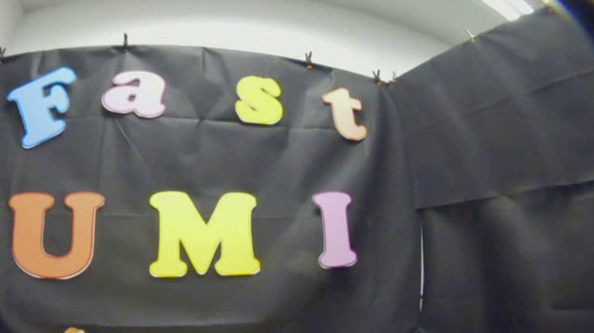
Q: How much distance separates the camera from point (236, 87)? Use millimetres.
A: 1198 millimeters
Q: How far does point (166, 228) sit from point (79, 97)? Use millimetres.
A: 666 millimeters
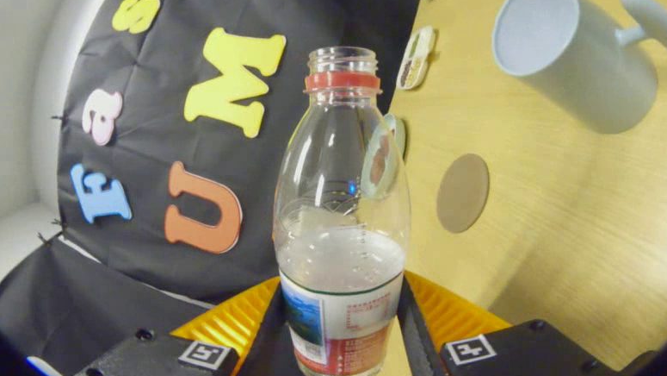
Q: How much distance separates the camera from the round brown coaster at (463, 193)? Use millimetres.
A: 288 millimeters
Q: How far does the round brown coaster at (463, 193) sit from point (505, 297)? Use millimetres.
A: 143 millimeters
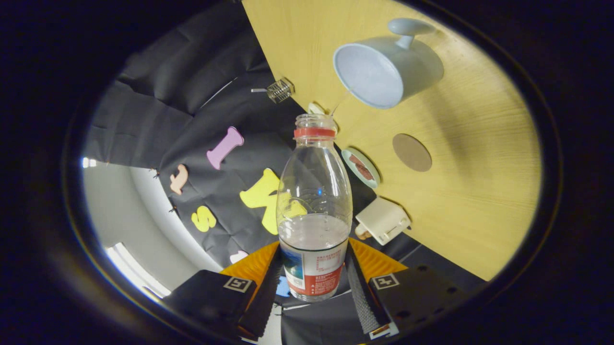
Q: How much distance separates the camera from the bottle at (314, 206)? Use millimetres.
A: 102 millimeters
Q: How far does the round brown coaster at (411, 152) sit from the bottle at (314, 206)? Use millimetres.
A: 256 millimeters
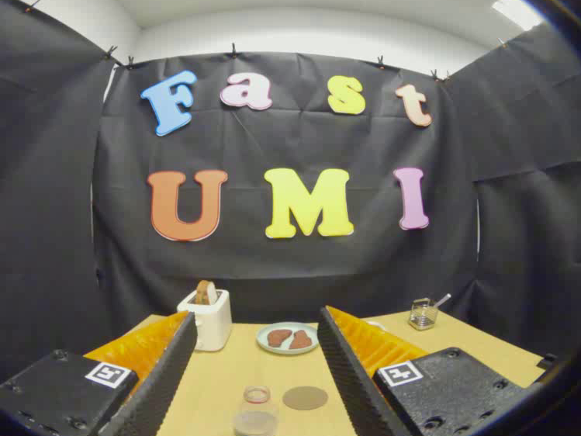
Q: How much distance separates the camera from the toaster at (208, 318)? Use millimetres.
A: 582 millimeters
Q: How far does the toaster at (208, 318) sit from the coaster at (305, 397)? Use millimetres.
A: 336 millimeters
